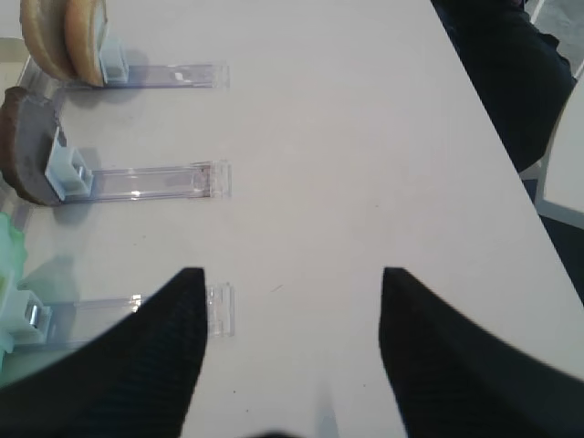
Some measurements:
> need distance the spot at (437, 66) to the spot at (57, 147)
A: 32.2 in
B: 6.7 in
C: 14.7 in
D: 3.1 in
C
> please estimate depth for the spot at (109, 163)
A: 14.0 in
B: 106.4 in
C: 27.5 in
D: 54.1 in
A
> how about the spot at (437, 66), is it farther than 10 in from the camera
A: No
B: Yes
B
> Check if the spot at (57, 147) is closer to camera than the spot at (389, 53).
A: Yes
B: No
A
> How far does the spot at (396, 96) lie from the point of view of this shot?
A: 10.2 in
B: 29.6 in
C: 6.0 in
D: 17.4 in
D
